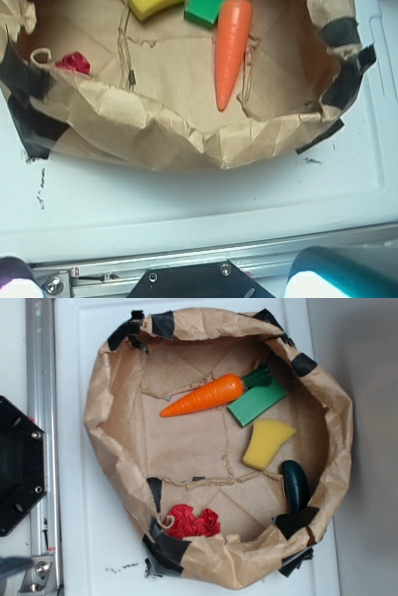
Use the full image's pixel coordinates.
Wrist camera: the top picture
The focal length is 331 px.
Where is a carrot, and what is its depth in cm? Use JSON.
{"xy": [231, 46], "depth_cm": 26.6}
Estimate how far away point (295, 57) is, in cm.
27.3
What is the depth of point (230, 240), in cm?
26.6
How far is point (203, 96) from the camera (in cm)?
27.8
